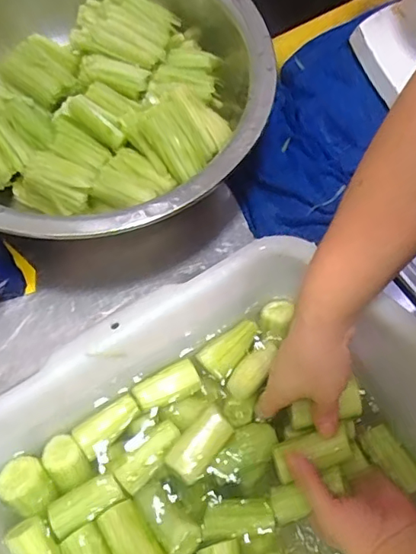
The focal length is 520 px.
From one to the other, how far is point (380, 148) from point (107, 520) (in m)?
0.353

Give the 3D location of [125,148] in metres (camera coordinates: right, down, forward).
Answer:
(-0.077, -0.119, 0.489)

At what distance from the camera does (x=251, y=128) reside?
1.456 ft

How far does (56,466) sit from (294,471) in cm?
19.8

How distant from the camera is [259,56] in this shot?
48.3 cm

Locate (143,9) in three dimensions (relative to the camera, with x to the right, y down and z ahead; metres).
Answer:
(-0.065, -0.270, 0.531)

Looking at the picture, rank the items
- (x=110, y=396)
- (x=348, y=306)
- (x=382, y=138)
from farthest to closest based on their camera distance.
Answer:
(x=110, y=396) → (x=348, y=306) → (x=382, y=138)

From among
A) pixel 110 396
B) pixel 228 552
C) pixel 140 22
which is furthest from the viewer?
pixel 140 22

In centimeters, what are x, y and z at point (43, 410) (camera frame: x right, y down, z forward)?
(-13.6, 11.1, 43.2)

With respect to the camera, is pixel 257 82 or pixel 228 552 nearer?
pixel 228 552

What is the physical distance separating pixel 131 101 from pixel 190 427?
310 millimetres

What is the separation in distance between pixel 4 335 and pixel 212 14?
41.6 centimetres

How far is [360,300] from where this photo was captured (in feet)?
1.199

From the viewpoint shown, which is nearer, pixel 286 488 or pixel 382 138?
pixel 382 138

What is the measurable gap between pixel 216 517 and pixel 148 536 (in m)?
0.057

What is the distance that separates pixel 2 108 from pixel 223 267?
0.873 feet

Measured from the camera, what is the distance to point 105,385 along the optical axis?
0.452 m

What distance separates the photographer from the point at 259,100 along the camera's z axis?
1.510 feet

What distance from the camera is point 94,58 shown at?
52.7 cm

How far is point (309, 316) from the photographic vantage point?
0.376 meters

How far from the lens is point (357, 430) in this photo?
0.473m

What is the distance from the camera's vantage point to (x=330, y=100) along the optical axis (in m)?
0.574

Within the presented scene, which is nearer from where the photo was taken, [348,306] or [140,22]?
[348,306]
